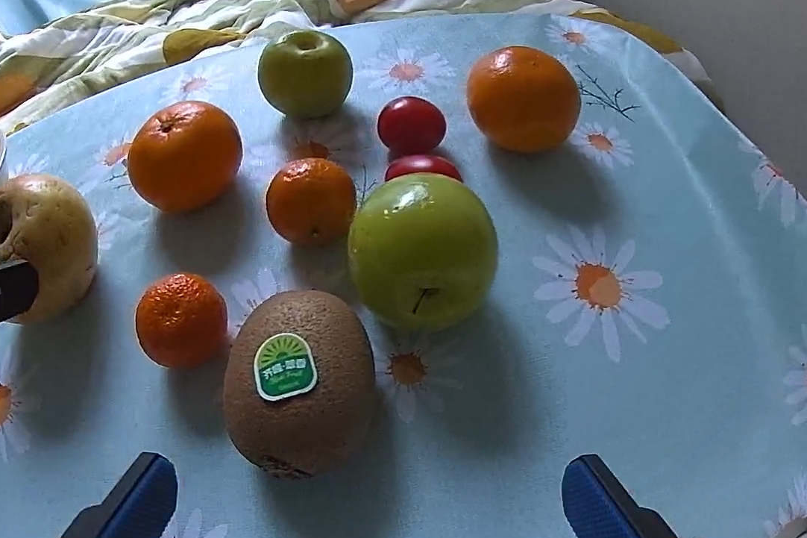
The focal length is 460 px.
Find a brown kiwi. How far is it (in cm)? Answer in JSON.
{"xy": [305, 434], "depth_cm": 12.8}
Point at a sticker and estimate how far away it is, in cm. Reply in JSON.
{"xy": [284, 367], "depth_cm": 13.3}
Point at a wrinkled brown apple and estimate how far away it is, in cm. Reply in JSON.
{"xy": [36, 219], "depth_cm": 15.1}
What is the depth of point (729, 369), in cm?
15.2
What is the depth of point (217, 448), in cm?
15.9
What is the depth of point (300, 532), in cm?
14.2
